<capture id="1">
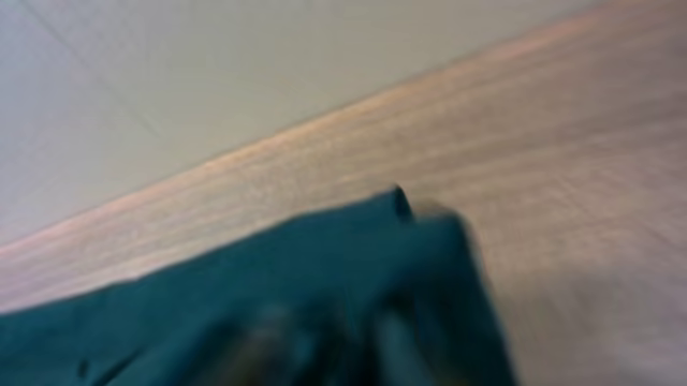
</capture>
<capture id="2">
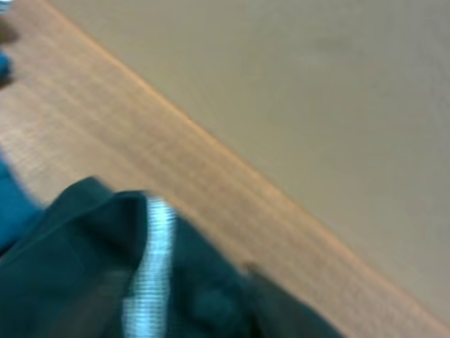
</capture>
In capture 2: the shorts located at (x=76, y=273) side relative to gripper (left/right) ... left
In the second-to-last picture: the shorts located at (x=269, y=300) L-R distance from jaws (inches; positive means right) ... -1.5
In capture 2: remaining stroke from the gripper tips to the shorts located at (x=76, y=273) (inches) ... 1.7
